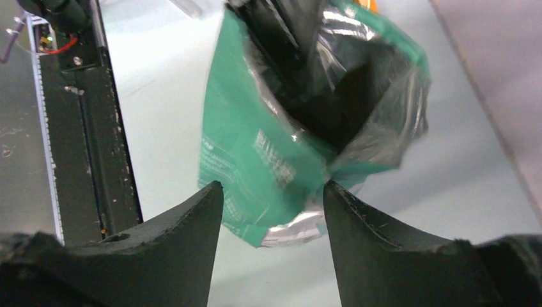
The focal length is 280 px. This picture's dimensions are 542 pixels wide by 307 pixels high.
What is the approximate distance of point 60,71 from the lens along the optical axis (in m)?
0.511

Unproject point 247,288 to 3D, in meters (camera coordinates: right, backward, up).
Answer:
(-0.043, -0.457, -0.225)

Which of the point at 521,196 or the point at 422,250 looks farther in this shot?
the point at 521,196

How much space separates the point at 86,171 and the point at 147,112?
0.472 feet

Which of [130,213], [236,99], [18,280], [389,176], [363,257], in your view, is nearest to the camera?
[18,280]

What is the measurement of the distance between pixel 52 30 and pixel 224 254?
0.543 meters

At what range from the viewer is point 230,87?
182mm

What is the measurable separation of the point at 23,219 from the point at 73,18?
0.362 metres

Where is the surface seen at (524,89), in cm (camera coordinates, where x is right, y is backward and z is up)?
(47.2, -51.2, 12.0)

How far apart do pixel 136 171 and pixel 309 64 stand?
403mm

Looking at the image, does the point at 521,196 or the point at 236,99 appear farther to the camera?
the point at 521,196

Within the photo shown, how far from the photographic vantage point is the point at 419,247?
6.2cm

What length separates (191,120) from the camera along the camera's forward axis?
1.693ft

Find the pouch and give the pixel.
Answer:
[268,160]

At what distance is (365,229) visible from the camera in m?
0.083

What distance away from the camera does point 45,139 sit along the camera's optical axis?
480 millimetres

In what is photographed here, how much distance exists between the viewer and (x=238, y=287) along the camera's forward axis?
45.6cm

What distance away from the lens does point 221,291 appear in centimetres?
45.2
